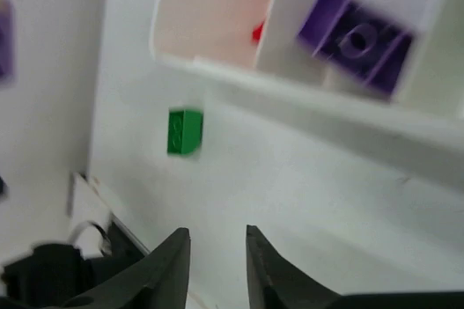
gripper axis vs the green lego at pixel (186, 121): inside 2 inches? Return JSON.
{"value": false}
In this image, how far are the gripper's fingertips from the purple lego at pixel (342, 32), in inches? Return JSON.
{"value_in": 4.6}
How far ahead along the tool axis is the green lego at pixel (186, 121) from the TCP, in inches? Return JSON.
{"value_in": 7.3}
